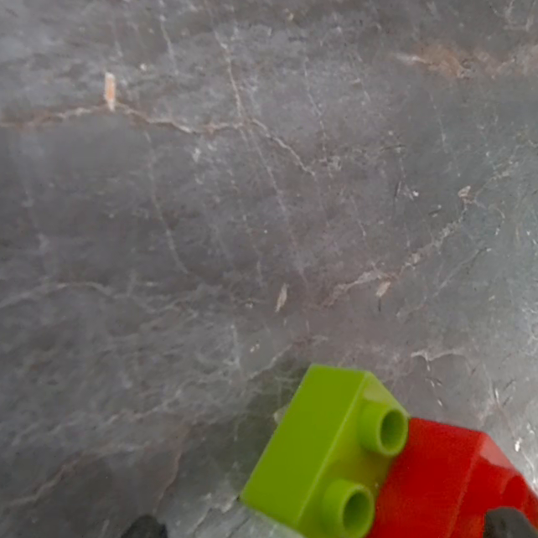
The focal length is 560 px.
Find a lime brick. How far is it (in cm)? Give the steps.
Location: (322, 468)
Edges: (278, 426), (380, 481)
Span in pixels = sqrt((380 - 278)^2 + (481 - 426)^2) = 116 px
Real span: about 2.3 cm
Distance from the camera = focal length * real span / span in pixels = 560 * 2.3 / 116 = 11.1 cm
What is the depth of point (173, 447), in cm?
10.7
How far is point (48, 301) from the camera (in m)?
0.095
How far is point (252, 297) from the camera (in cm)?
12.2
